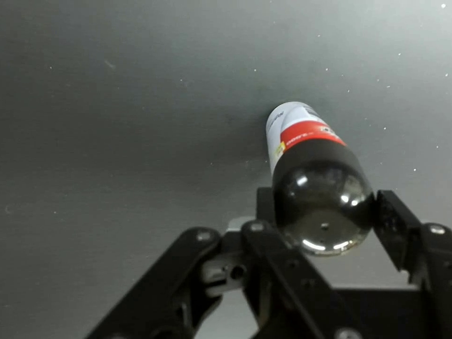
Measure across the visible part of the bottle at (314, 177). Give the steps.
Actual size ≈ 4.4 cm
Opposite edges: (272, 183), (363, 172)
Apparent size = √((363 - 272)² + (183 - 172)²) = 92 px
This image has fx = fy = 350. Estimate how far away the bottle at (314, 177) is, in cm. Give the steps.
Distance from the camera = focal length · actual size / apparent size = 350 · 4.4 / 92 = 16.7 cm
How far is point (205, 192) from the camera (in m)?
0.35
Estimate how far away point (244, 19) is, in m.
0.30
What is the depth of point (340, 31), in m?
0.30
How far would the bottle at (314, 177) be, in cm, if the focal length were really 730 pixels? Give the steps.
Distance from the camera = focal length · actual size / apparent size = 730 · 4.4 / 92 = 34.9 cm
